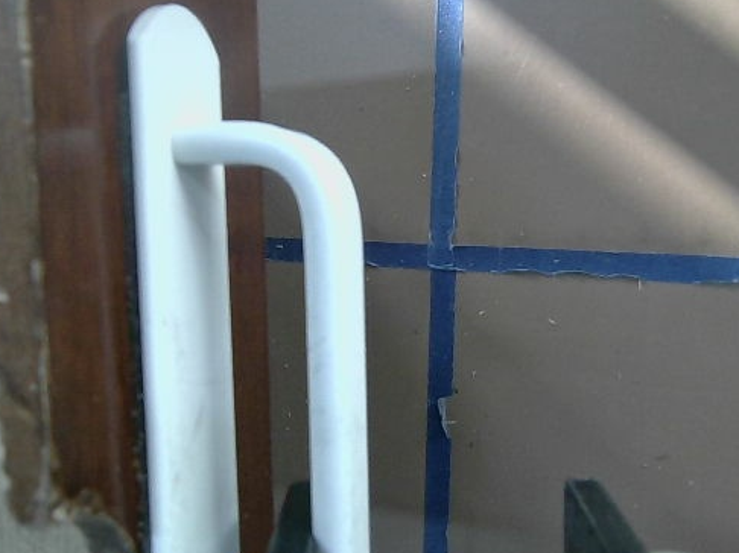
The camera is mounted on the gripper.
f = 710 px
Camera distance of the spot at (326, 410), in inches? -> 5 inches
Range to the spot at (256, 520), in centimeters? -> 17 centimeters
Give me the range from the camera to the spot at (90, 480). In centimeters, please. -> 11 centimeters
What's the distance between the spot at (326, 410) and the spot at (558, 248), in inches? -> 6 inches
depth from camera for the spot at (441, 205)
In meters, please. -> 0.27 meters
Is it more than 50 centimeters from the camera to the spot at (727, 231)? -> No
